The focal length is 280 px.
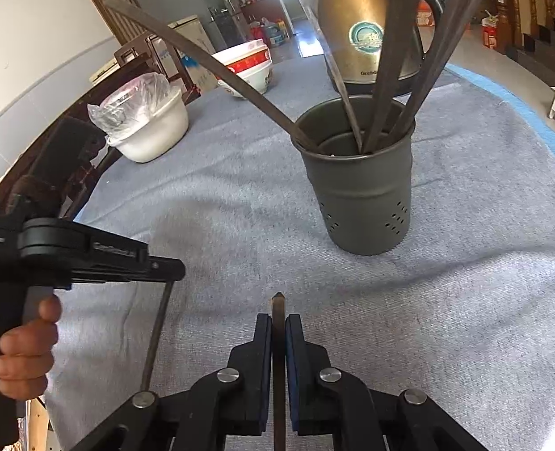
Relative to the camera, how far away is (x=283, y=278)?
0.726ft

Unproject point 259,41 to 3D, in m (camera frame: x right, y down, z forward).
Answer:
(-0.032, -0.347, 0.432)

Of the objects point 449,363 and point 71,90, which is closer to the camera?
point 449,363

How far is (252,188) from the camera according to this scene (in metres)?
0.310

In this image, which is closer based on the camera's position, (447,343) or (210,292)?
(447,343)

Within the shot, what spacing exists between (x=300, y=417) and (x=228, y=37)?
3.215 meters

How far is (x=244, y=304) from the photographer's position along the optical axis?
0.217 m

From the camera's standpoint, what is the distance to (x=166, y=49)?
1252 mm

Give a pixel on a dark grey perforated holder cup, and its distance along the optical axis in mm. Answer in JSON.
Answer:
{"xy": [357, 188], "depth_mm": 156}

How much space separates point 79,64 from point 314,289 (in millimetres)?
2255

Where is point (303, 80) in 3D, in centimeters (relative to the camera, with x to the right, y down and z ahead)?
(5.1, -28.8, 49.1)

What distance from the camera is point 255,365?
81 mm

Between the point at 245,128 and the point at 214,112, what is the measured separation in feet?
0.524

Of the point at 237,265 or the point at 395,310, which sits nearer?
the point at 395,310

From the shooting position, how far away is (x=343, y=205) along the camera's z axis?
6.84 inches

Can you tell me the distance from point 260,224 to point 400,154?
160 millimetres

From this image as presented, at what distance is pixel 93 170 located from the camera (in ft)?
1.857

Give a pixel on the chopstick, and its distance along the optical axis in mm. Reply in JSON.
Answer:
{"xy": [156, 335], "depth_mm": 225}

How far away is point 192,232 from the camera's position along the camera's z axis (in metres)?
0.300
